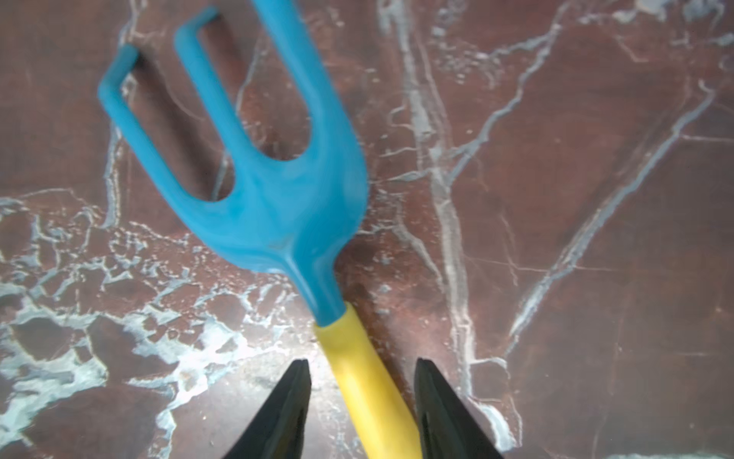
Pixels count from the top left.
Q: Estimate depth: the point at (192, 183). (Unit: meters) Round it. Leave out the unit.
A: 0.10
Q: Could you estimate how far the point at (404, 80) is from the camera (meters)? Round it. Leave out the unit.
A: 0.10
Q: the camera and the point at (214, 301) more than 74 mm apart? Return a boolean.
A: True
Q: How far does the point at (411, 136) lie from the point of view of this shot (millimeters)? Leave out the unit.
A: 99
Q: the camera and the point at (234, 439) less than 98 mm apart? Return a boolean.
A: False
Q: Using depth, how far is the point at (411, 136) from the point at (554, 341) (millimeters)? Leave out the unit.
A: 107
